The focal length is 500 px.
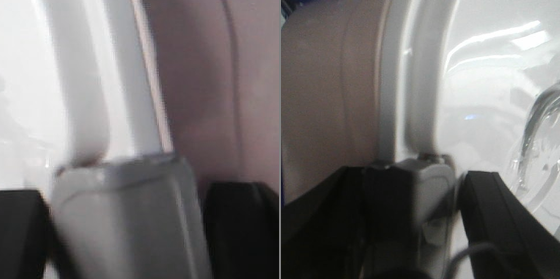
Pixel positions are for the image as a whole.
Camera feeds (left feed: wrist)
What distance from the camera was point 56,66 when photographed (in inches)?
4.05

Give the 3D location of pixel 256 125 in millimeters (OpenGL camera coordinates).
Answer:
(30, 4, -132)

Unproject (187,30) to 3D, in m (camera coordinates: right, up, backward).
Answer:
(0.012, 0.027, -0.123)

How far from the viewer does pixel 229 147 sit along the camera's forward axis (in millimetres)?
127

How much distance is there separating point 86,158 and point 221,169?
0.120 ft

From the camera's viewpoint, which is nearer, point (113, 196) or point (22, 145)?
point (113, 196)

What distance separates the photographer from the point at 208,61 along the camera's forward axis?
12.5 centimetres

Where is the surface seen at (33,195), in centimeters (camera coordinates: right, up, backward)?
(-2.2, -1.1, -10.4)

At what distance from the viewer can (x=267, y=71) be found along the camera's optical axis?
13.4 centimetres

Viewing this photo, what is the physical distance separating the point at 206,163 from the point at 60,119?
0.126 ft

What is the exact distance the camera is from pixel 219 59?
127 mm

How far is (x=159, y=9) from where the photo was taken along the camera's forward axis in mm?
119

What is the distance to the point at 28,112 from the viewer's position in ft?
0.38

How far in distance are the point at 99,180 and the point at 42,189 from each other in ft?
0.09

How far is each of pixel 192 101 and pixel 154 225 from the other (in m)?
0.04

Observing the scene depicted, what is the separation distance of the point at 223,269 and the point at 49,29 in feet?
0.19

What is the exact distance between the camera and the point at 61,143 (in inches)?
4.15

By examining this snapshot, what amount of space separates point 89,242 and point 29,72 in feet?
0.14

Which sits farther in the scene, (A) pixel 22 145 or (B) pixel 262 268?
(A) pixel 22 145

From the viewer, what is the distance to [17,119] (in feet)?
0.40
